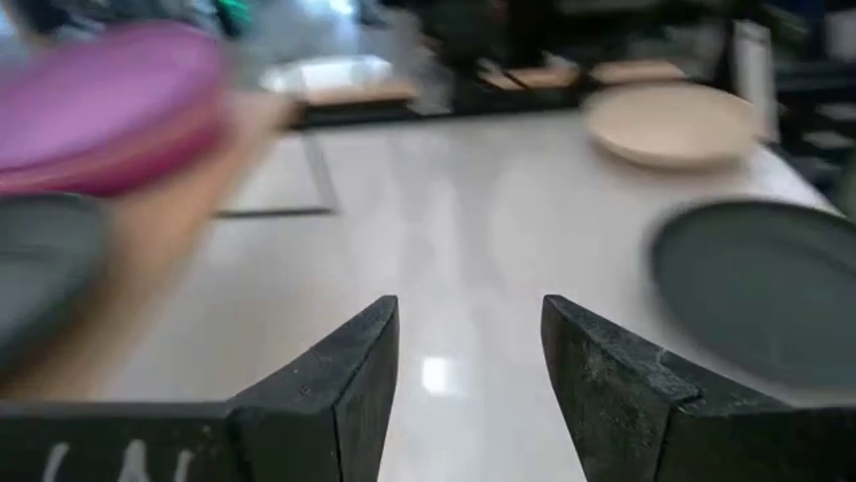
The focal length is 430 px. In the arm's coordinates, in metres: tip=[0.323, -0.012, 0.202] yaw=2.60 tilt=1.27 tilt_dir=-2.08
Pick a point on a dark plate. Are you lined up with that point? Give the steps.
Dark plate: pixel (753, 260)
Going straight down, the gripper lands: below the picture
Offset right in the picture ≈ 0.259 m
Offset up in the picture ≈ 0.222 m
Picture right, in the arm's axes = (cos(yaw), sin(yaw)) = (cos(2.60), sin(2.60)) = (-0.857, 0.516)
Picture up, in the arm's axes = (-sin(yaw), cos(yaw)) = (-0.516, -0.857)
Move = offset right × picture right + offset up × picture up = 0.259 × (-0.857, 0.516) + 0.222 × (-0.516, -0.857) = (-0.337, -0.057) m
New position = tip + move = (0.323, -0.012) + (-0.337, -0.057) = (-0.014, -0.069) m
Length of the move = √((-0.337)² + (-0.057)²) = 0.342 m
Lined up (within 0.02 m)? 0.342 ≥ 0.02, so no
